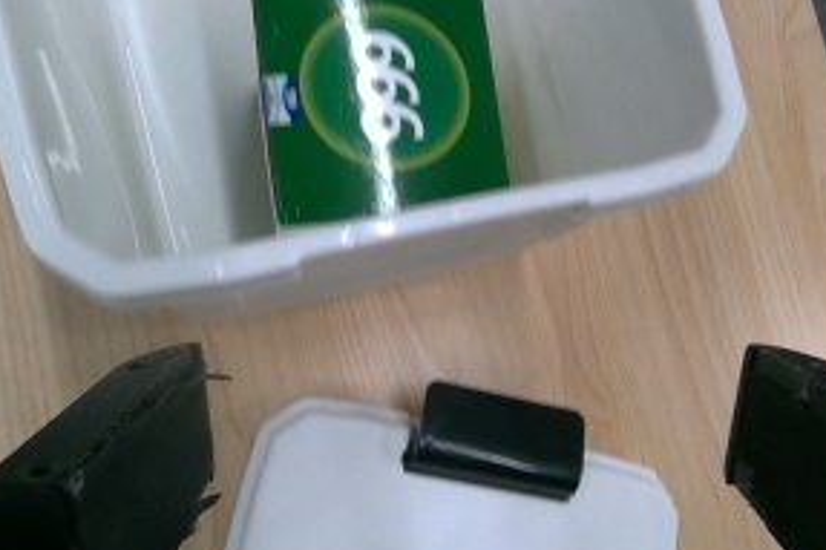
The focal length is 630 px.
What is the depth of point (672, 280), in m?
0.30
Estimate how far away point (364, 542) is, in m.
0.23
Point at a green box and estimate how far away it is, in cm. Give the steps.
Pixel: (375, 59)
Opposite edges: (263, 112), (494, 81)
Size in the image = √((494 - 263)² + (112 - 81)²) = 233 px
Actual size ≈ 7.4 cm
Depth = focal length × actual size / size in the image = 630 × 7.4 / 233 = 20.0 cm
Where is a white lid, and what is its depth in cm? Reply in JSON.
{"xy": [366, 542], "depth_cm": 23.0}
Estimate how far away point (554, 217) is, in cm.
16.9
